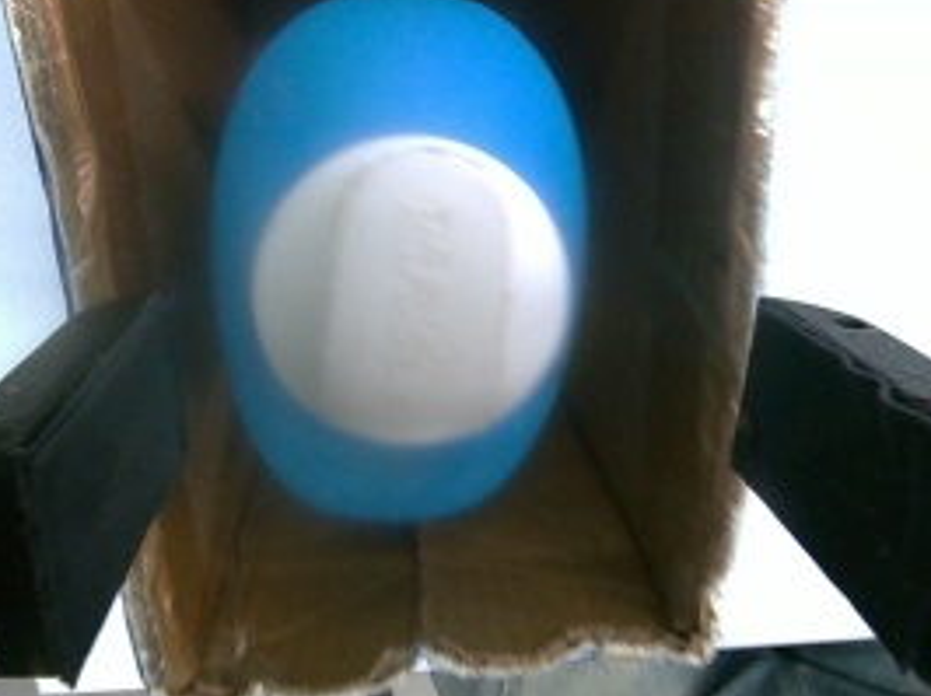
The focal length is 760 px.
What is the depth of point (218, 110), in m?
0.190
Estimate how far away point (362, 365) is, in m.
0.110
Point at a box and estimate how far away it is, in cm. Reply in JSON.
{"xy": [295, 603], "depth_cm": 14.0}
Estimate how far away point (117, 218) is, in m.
0.100
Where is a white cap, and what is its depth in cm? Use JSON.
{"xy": [414, 264], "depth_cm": 10.5}
